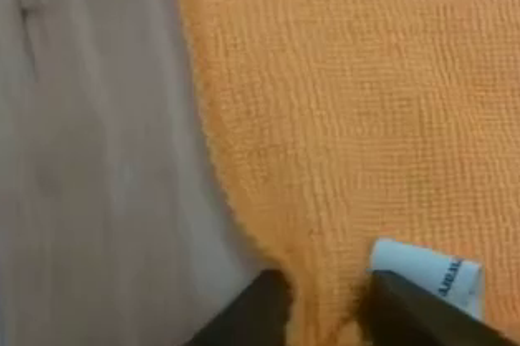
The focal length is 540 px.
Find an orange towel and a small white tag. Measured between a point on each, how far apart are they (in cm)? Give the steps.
Orange towel: pixel (499, 70), depth ≈ 11.5 cm
Small white tag: pixel (447, 275), depth ≈ 10.3 cm
Gap in the image plane ≈ 4.5 cm
Depth gap = 11.5 − 10.3 = 1.2 cm
Distance = √(gap in the image plane² + depth gap²) = √(4.5² + 1.2²) = 4.7 cm
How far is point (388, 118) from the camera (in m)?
0.107
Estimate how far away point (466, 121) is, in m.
0.110
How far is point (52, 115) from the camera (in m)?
0.097
